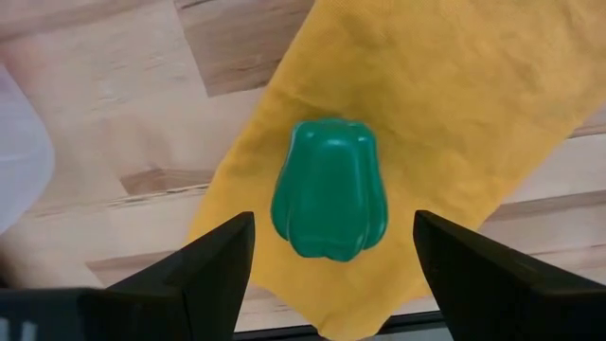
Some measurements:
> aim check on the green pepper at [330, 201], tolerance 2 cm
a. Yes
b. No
a.
